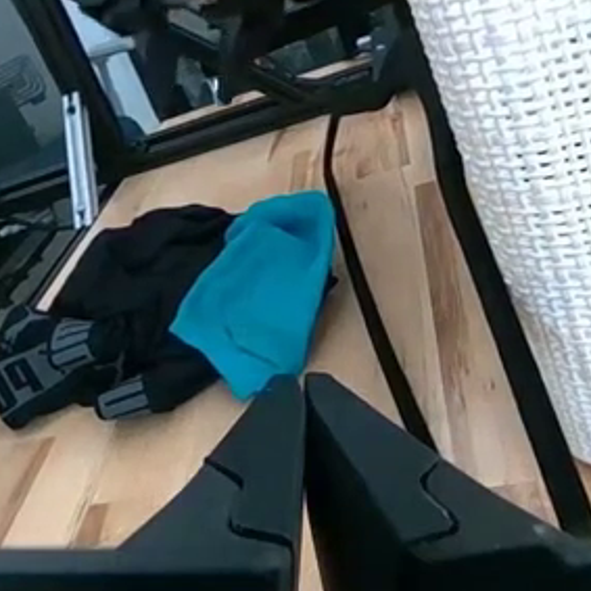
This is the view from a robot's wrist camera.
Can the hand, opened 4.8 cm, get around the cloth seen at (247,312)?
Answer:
no
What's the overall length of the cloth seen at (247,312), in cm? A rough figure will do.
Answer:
about 12 cm
